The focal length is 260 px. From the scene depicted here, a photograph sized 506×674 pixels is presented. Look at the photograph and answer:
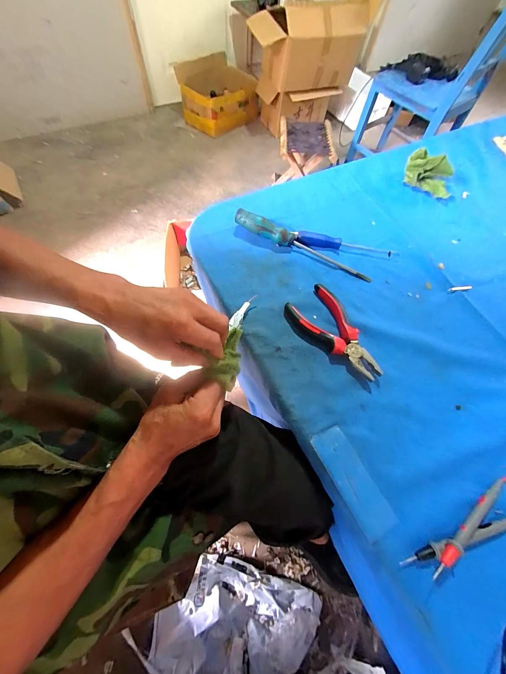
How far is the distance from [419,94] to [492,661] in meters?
1.872

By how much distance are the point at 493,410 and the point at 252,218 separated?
0.452 meters

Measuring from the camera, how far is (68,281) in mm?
271

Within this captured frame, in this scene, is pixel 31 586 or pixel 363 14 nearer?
pixel 31 586

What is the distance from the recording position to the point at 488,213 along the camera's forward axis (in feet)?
1.741

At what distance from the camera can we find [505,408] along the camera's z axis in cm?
34.0

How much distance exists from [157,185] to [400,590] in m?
1.821

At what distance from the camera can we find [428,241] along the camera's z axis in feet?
1.570

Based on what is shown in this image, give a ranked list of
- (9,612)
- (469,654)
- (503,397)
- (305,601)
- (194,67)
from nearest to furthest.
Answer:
(9,612)
(469,654)
(503,397)
(305,601)
(194,67)

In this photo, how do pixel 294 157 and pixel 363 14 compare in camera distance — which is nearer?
pixel 294 157

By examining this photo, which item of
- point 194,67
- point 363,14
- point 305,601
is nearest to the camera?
point 305,601

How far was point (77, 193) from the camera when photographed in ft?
4.730

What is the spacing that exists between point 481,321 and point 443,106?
1.440m

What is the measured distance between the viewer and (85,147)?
1552mm

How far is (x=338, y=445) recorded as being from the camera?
0.307 metres

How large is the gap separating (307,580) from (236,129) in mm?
2372

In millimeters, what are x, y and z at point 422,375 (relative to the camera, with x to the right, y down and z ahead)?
(238, 54, 358)

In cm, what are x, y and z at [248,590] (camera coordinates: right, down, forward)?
(-1.2, 70.2, 70.5)

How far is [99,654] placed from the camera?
0.655 m

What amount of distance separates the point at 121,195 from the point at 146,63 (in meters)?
0.982

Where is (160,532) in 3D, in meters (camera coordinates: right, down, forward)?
(-0.117, 0.247, 0.322)

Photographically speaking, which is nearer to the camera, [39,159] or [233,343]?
[233,343]

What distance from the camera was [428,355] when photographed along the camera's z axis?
372 mm
